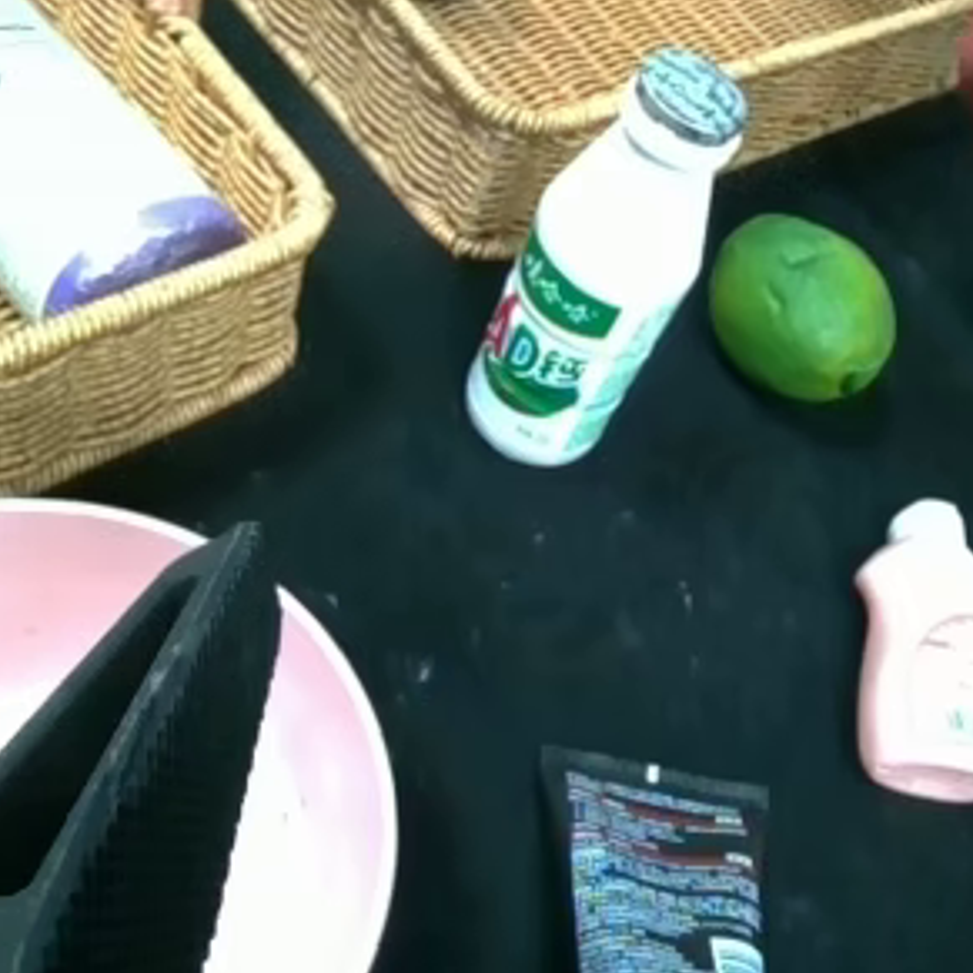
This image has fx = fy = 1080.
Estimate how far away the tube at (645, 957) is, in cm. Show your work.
True span: about 5.0 cm
Endpoints: (580, 957), (760, 957)
Span in the image = 760 - 580 = 180 px
Distance from the camera = focal length * true span / span in the image = 1080 * 5.0 / 180 = 30.0 cm
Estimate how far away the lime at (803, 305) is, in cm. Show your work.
True span: about 6.3 cm
Endpoints: (764, 386), (838, 236)
Span in the image = sqrt((838 - 764)^2 + (386 - 236)^2) = 167 px
Distance from the camera = focal length * true span / span in the image = 1080 * 6.3 / 167 = 40.7 cm
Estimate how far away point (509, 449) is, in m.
0.372
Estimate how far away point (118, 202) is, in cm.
29.6
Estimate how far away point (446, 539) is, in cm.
35.2
